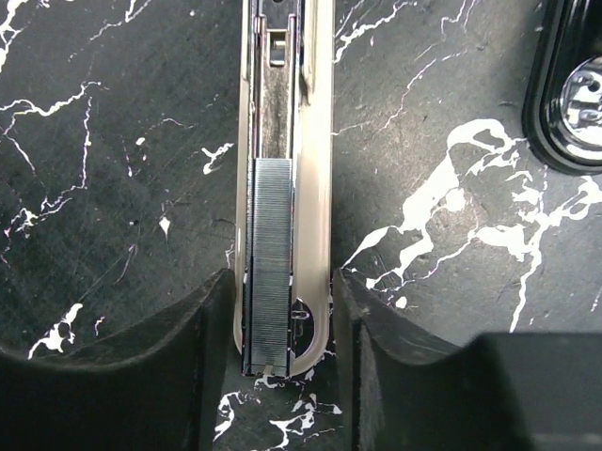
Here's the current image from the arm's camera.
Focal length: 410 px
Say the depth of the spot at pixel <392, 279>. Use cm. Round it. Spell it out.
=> Sixteen centimetres.
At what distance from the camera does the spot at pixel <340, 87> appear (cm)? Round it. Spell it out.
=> Fifteen centimetres.
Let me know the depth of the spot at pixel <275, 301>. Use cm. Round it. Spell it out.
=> Thirteen centimetres.
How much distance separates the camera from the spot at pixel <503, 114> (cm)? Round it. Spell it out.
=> Fourteen centimetres.
